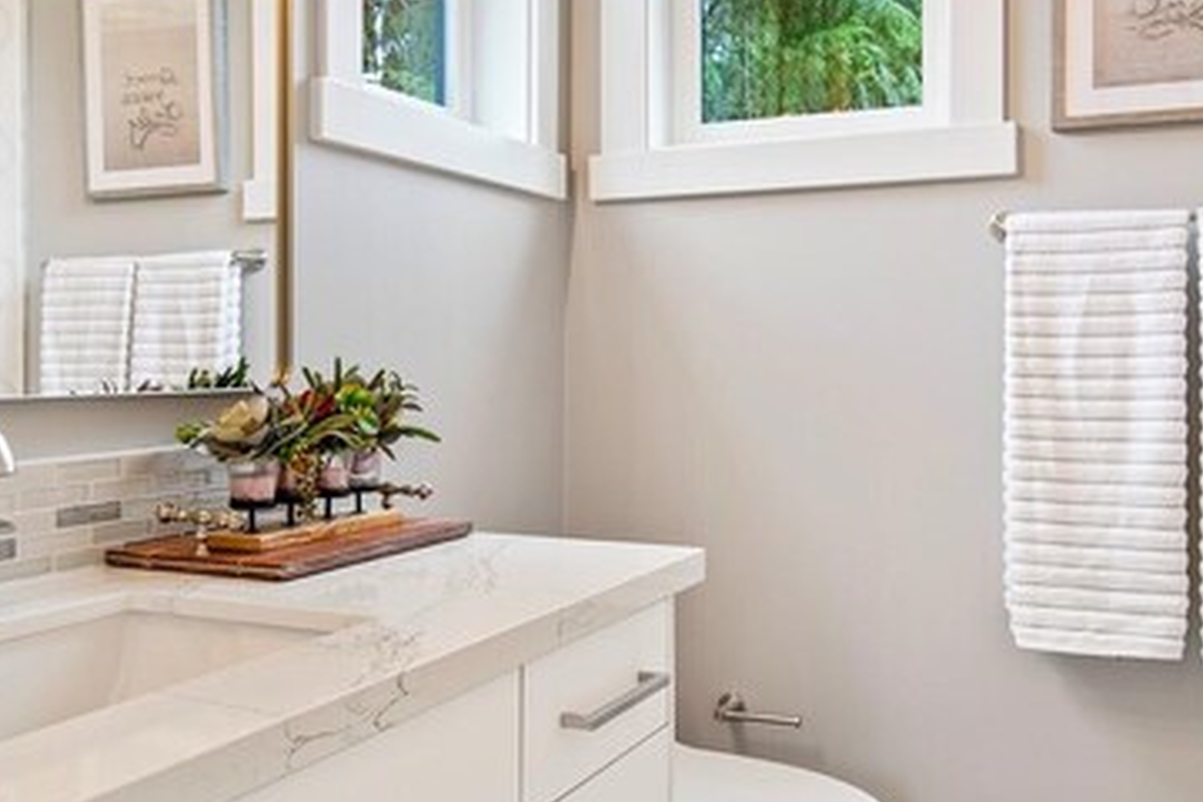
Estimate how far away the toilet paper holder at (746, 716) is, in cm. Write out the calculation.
Opposite edges: (715, 700), (803, 728)
True size ~ 17.0 cm
Size in pixels = sqrt((803 - 715)**2 + (728 - 700)**2) = 92 px
Focal length ~ 1310 px
Distance from the camera = focal length * true size / size in pixels = 1310 * 17.0 / 92 = 242.1 cm
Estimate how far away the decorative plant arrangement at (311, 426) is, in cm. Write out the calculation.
Opposite edges: (228, 498), (422, 403)
True size ~ 26.6 cm
Size in pixels = sqrt((422 - 228)**2 + (498 - 403)**2) = 216 px
Distance from the camera = focal length * true size / size in pixels = 1310 * 26.6 / 216 = 161.3 cm
